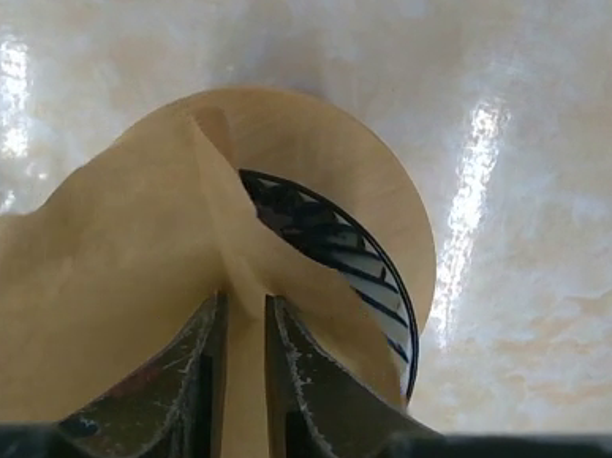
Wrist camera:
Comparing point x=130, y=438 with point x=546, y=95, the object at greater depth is point x=546, y=95.
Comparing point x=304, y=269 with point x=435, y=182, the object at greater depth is point x=435, y=182.
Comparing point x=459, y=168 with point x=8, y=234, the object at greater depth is point x=459, y=168.
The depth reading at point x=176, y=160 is 5.6 inches.
